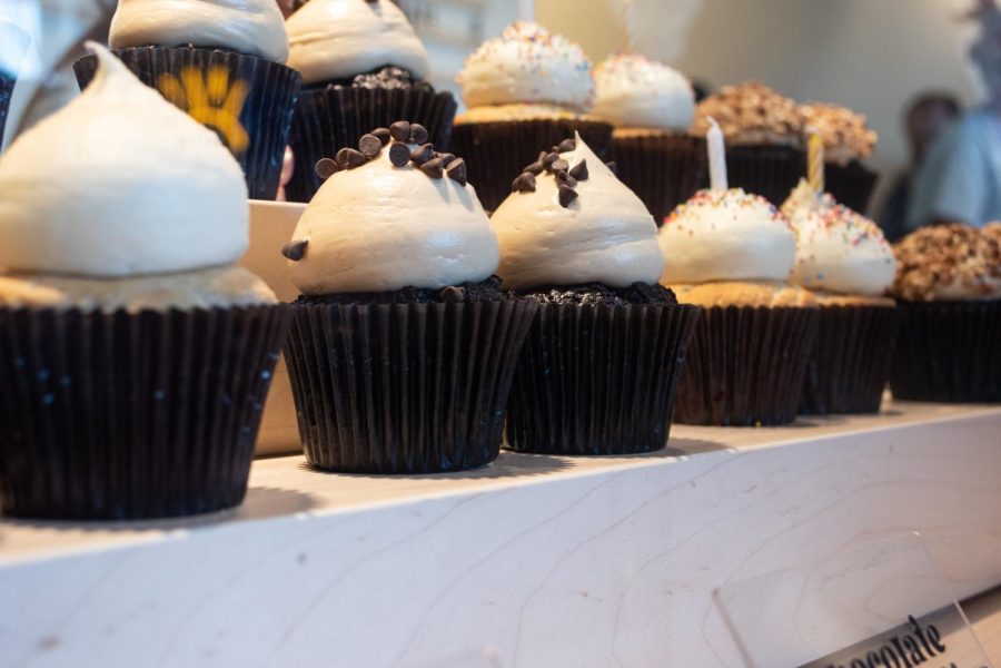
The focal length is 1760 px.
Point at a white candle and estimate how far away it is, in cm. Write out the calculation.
Position in the image: (716, 156)
Endpoints: (713, 118), (720, 189)
Size in pixels = sqrt((720 - 713)^2 + (189 - 118)^2) = 71 px
True size: about 2.6 cm
Distance from the camera = focal length * true size / size in pixels = 1760 * 2.6 / 71 = 64.5 cm
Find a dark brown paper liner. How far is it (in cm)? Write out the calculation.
Position in the image: (405, 382)
Endpoints: (294, 398), (514, 366)
Size in pixels = sqrt((514 - 294)^2 + (398 - 366)^2) = 222 px
True size: about 6.2 cm
Distance from the camera = focal length * true size / size in pixels = 1760 * 6.2 / 222 = 49.2 cm
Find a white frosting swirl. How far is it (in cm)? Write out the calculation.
Position in the image: (393, 233)
Endpoints: (293, 237), (488, 228)
Size in pixels = sqrt((488 - 293)^2 + (237 - 228)^2) = 195 px
True size: about 5.4 cm
Distance from the camera = focal length * true size / size in pixels = 1760 * 5.4 / 195 = 48.7 cm
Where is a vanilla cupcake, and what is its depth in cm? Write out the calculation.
Position in the image: (400, 315)
Endpoints: (390, 128), (407, 472)
Size in pixels = sqrt((407 - 390)^2 + (472 - 128)^2) = 344 px
True size: about 9.6 cm
Distance from the camera = focal length * true size / size in pixels = 1760 * 9.6 / 344 = 49.1 cm
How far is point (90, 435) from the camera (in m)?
0.408
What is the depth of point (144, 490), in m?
0.413
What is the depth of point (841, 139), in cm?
85.9
